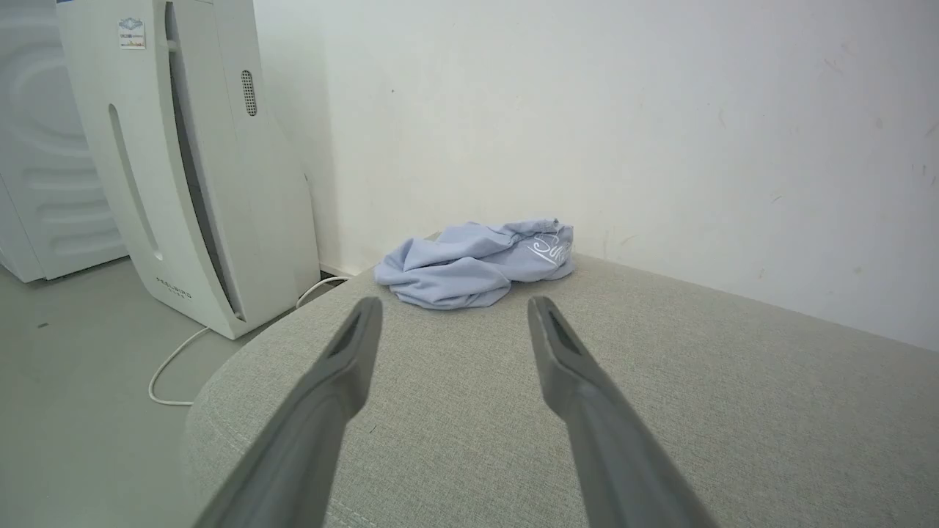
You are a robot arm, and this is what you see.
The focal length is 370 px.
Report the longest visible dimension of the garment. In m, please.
0.237 meters.

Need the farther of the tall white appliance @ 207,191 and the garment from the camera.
The tall white appliance.

